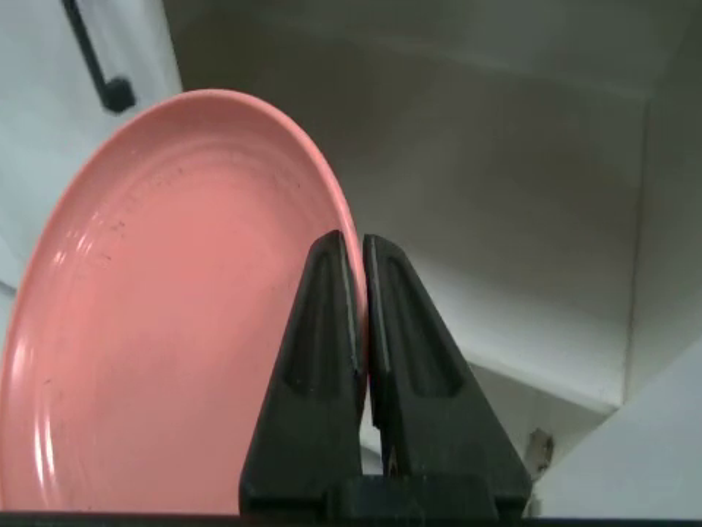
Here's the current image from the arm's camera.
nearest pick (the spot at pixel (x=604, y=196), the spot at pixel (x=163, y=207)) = the spot at pixel (x=163, y=207)
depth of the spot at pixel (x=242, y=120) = 16.5 centimetres
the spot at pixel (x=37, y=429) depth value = 19.0 centimetres
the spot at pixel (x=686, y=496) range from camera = 27.0 centimetres
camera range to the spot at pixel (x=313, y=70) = 76.1 centimetres
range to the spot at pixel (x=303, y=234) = 15.2 centimetres
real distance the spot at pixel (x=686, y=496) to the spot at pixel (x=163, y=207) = 30.6 centimetres
